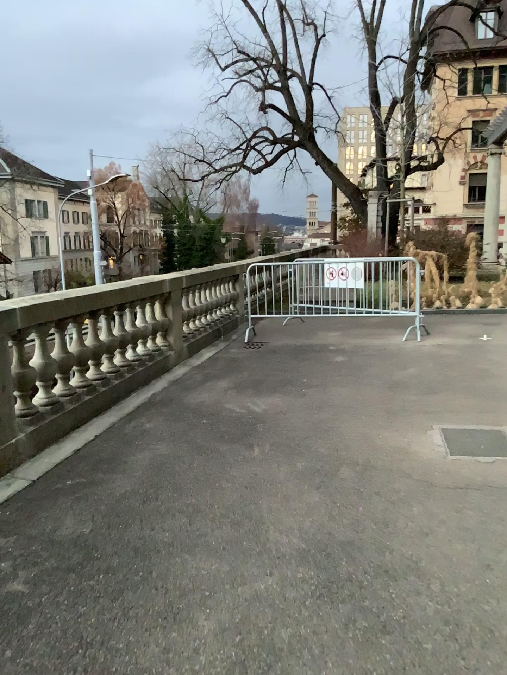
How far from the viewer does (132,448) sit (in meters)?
4.02

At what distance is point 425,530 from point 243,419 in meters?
2.09

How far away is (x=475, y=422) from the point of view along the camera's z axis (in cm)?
422

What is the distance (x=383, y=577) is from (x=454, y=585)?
11.2 inches

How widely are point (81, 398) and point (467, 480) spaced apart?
307 cm

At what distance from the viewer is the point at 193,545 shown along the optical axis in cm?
269

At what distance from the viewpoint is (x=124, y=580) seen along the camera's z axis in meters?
2.45

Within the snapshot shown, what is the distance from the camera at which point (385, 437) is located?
13.1 feet

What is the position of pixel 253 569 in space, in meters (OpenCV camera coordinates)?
(0.00, 1.06, 2.48)

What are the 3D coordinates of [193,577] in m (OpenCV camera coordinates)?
(-0.26, 1.08, 2.44)

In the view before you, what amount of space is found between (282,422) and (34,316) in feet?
6.67

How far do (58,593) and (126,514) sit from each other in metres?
0.69

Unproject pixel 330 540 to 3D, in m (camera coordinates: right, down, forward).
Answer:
(0.37, 1.01, 2.69)

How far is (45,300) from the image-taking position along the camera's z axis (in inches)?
165

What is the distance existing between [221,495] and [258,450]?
714 mm

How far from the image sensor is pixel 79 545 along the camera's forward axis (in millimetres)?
2738

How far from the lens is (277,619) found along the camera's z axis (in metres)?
2.16

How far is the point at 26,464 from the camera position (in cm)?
376
